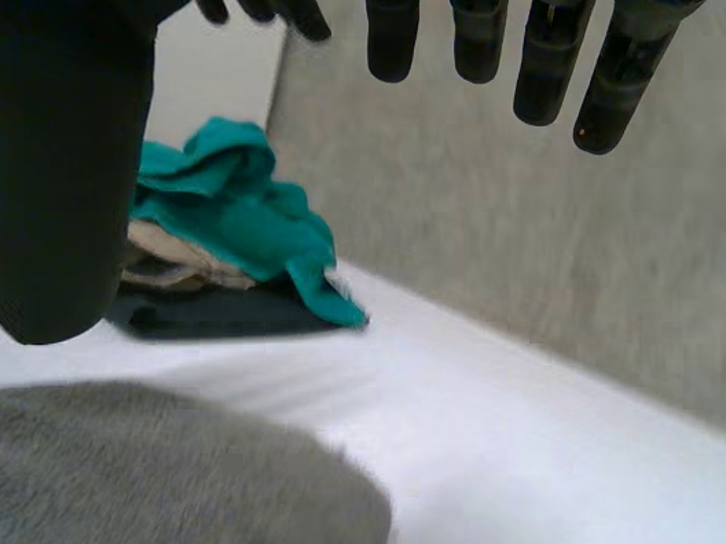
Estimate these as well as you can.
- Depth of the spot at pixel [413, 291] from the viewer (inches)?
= 32.3
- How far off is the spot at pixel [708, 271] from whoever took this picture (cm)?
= 59.1
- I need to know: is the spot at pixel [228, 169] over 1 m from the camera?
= No
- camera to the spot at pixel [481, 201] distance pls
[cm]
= 74.7
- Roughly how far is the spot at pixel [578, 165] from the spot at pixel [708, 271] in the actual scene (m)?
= 0.192
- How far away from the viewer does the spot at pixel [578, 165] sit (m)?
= 0.669
